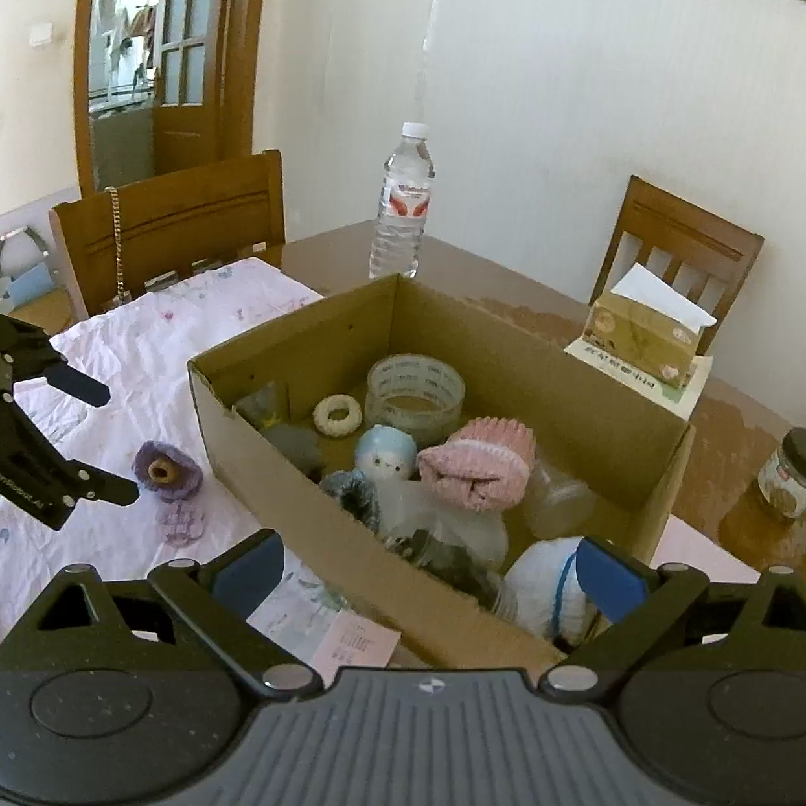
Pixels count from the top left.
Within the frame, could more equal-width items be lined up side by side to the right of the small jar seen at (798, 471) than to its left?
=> no
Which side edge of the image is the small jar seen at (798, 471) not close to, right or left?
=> left
